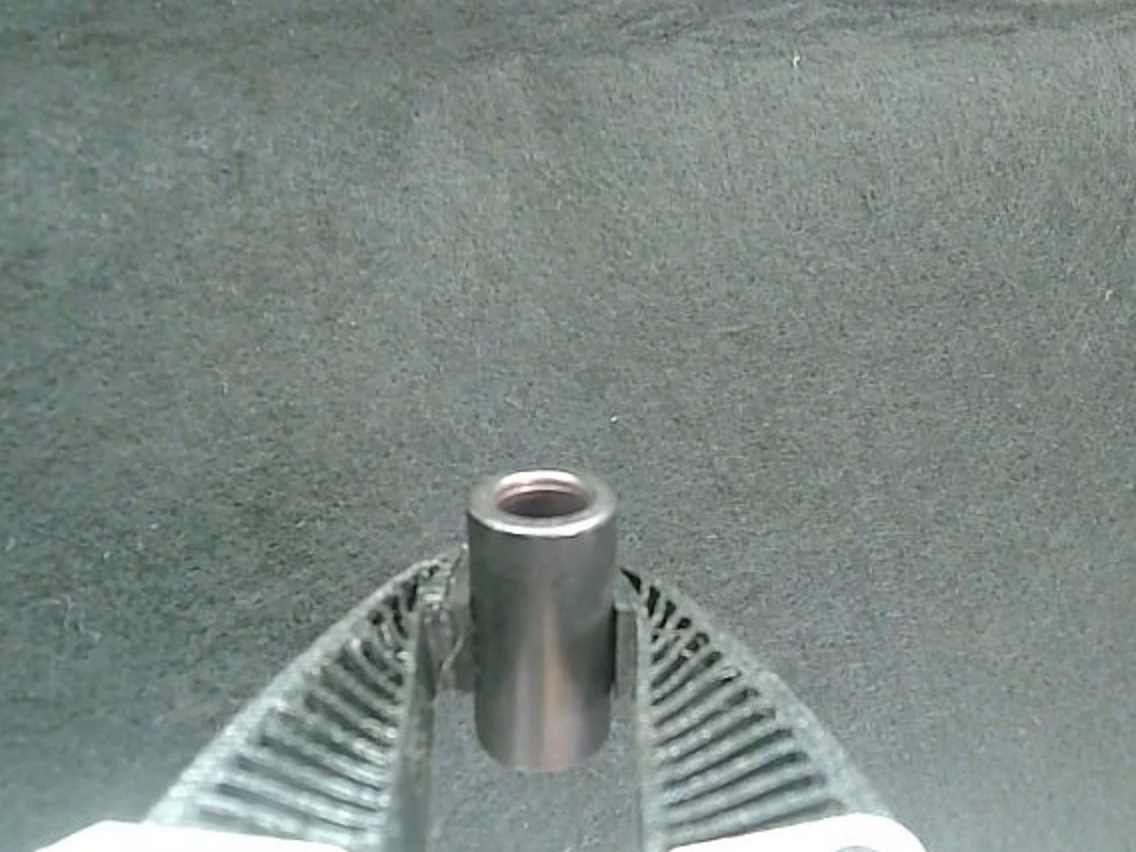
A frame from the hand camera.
1. The upright dark sleeve — how long is it?
[a] 1.4 cm
[b] 4.1 cm
[c] 2.4 cm
[b]
2. Quick one: is the upright dark sleeve under 3 cm wide?
[a] Yes
[b] No
[a]
3. At what distance from the camera does the upright dark sleeve appear?
[a] 29.6 cm
[b] 11.7 cm
[c] 18.6 cm
[b]
